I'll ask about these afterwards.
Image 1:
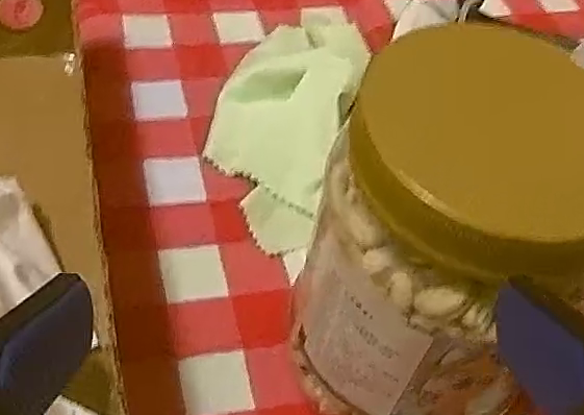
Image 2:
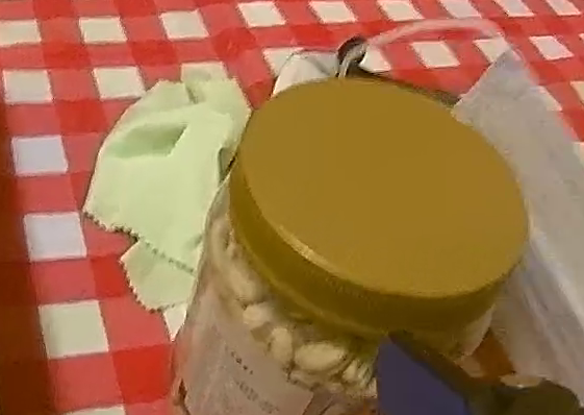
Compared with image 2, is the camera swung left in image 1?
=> yes
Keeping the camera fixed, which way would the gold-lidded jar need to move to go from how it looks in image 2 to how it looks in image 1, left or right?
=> right
